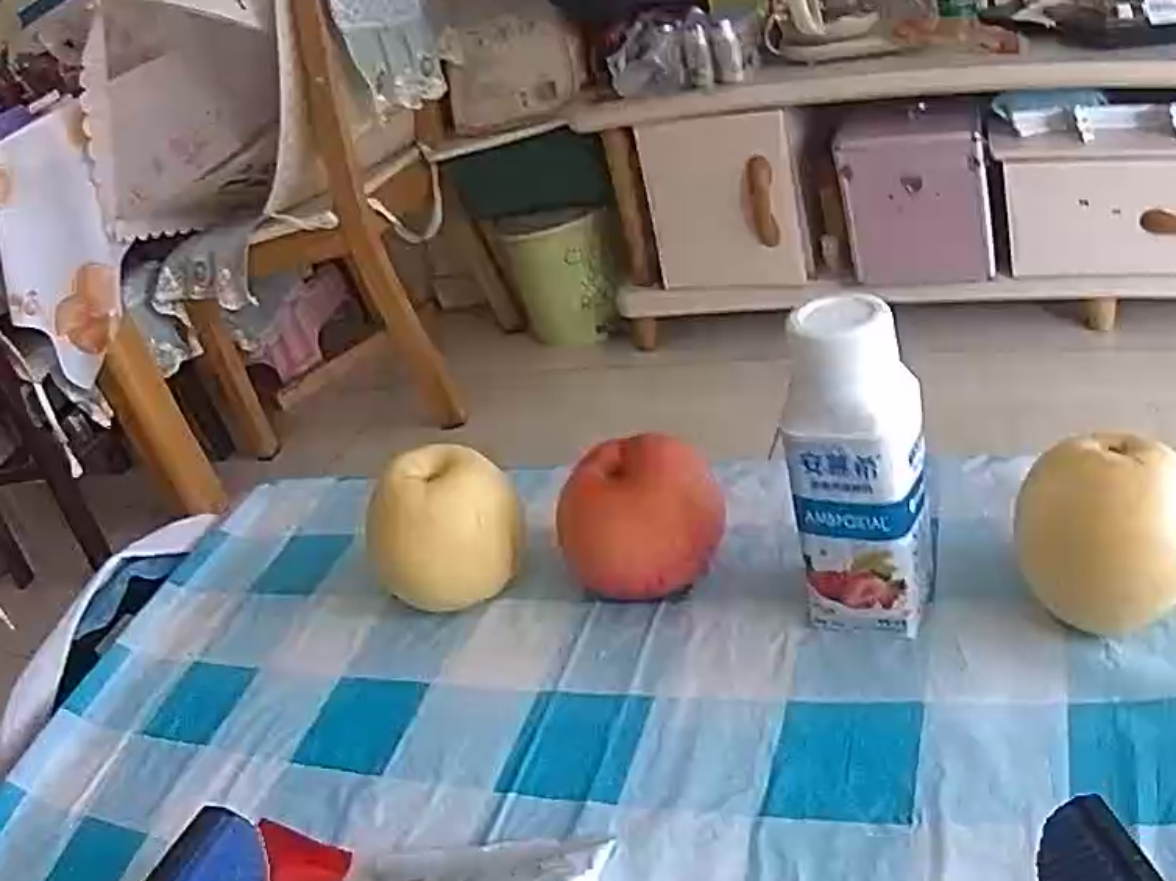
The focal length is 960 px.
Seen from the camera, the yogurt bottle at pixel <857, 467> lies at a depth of 34.5 centimetres.
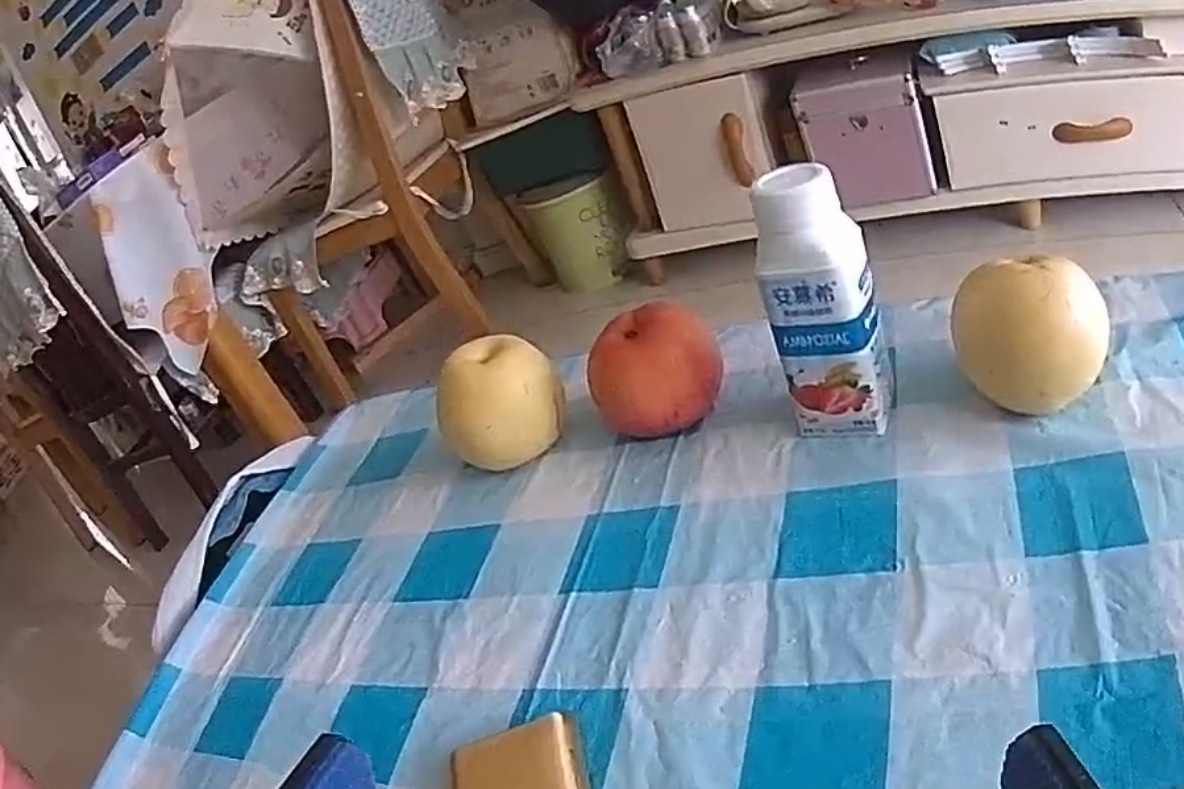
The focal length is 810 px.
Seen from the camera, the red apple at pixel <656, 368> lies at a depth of 43.4 centimetres.
